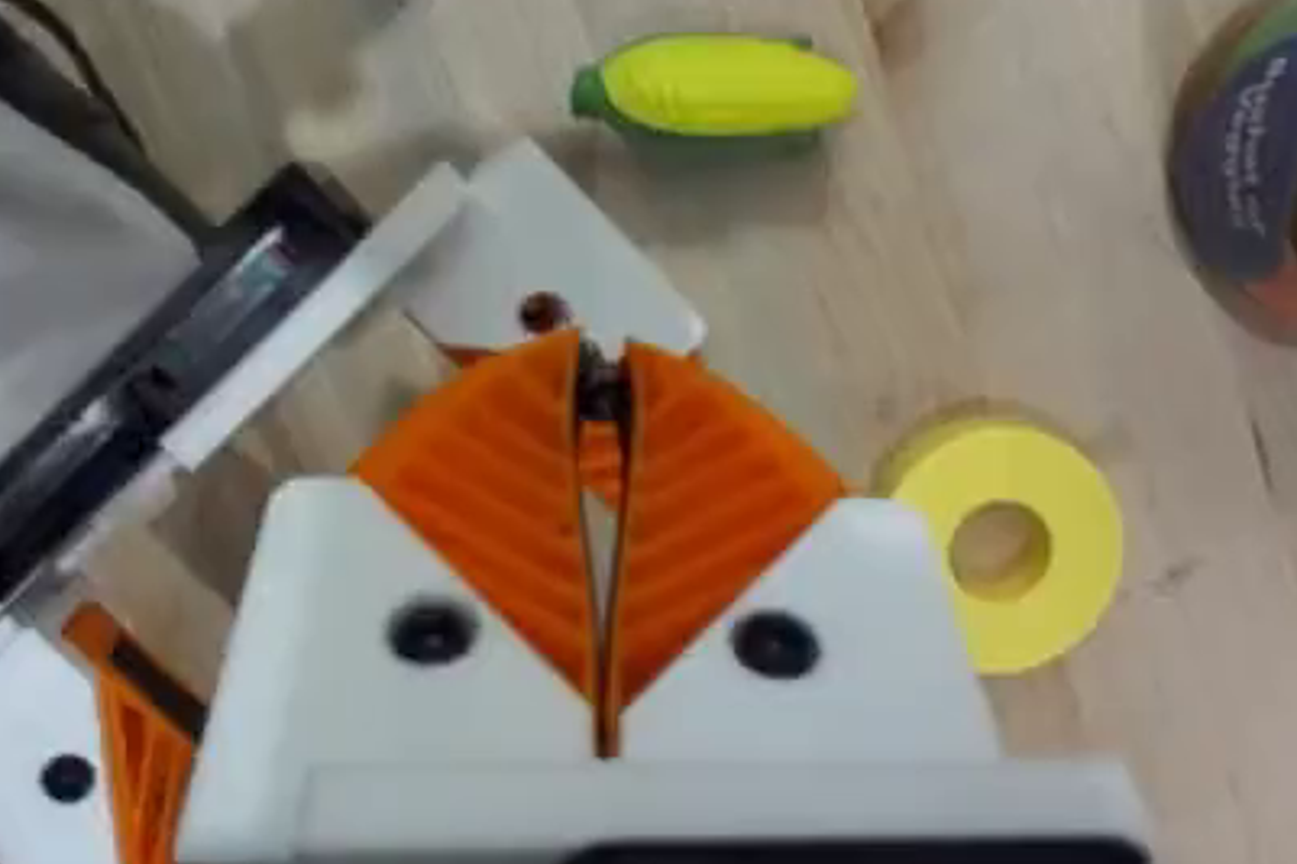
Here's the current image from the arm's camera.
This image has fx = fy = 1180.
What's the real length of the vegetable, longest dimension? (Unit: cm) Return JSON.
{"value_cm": 9.2}
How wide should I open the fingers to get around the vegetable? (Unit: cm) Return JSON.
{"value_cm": 3.3}
